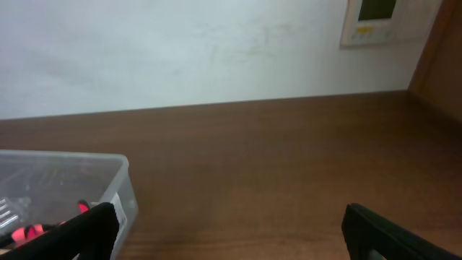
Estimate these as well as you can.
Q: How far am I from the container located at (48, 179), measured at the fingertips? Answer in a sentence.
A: The distance from the fingertips to the container is 0.406 metres.
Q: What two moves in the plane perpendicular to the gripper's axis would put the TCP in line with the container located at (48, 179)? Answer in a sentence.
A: The in-plane displacement from the gripper axis to the container located at (48, 179) amounts to 0.293 metres left and 0.158 metres down.
